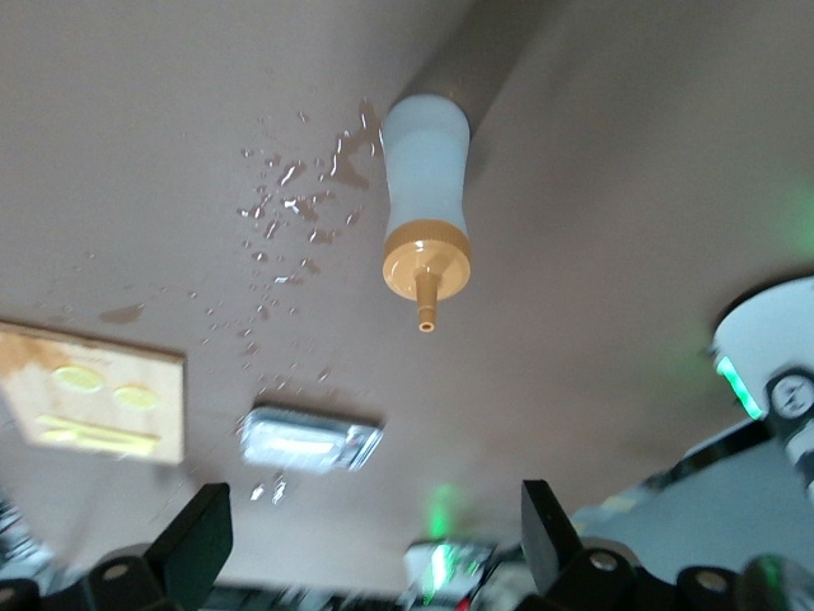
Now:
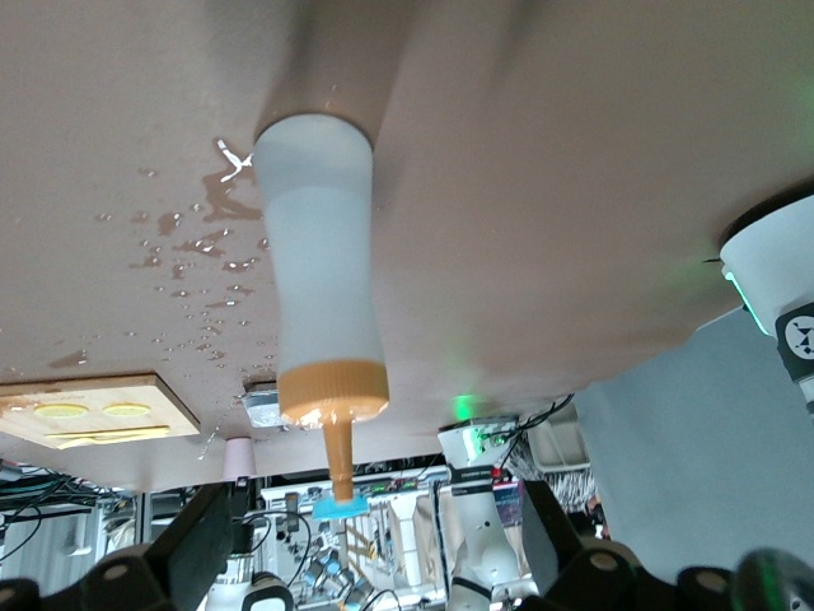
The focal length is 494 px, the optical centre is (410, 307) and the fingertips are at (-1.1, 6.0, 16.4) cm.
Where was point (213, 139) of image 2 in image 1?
[360, 100]
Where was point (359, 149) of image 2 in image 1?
[464, 130]
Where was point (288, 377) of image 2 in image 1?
[395, 232]
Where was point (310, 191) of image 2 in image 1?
[432, 133]
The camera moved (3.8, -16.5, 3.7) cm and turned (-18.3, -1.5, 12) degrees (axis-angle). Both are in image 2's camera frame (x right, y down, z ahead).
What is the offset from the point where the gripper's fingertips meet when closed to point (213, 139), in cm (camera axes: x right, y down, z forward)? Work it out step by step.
Same point in image 1: (360, 100)
Lens distortion: small
With the camera's turn undone = (360, 100) rotated by (18.3, 1.5, -12) degrees = (294, -102)
Disparity in y = -102 - 139 = -241 px
Pixels from centre = -102 - 307 = -409 px
Depth = (focal length * move down - pixels from centre * move ahead) / disparity = (494 * (-16.5) - (-409) * 3.7) / (-241) = (-8151 - (-1513.3)) / (-241) = -6637.7 / (-241) = 27.5 cm
Right of the camera = (x - centre x) * depth / focal length = (213 - 410) * 27.5 / 494 = -11.0 cm
Down from the camera = (y - centre y) * depth / focal length = (139 - 307) * 27.5 / 494 = -9.4 cm
From the fingertips = (right, down, depth) - fingertips = (-11.0, -9.4, 27.5) - (-1.1, 6.0, 16.4) = (-9.9, -15.4, 11.1) cm
Between the fingers? no
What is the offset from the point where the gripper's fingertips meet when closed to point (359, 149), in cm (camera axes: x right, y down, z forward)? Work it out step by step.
Same point in image 1: (464, 130)
Lens distortion: small
With the camera's turn undone = (464, 130) rotated by (18.3, 1.5, -12) degrees = (425, -90)
Disparity in y = -90 - 149 = -239 px
Pixels from centre = -90 - 307 = -397 px
Depth = (focal length * move down - pixels from centre * move ahead) / disparity = (494 * (-16.5) - (-397) * 3.7) / (-239) = (-8151 - (-1468.9)) / (-239) = -6682.1 / (-239) = 28.0 cm
Right of the camera = (x - centre x) * depth / focal length = (359 - 410) * 28.0 / 494 = -2.9 cm
Down from the camera = (y - centre y) * depth / focal length = (149 - 307) * 28.0 / 494 = -9.0 cm
From the fingertips = (right, down, depth) - fingertips = (-2.9, -9.0, 28.0) - (-1.1, 6.0, 16.4) = (-1.8, -15.0, 11.6) cm
Between the fingers? no
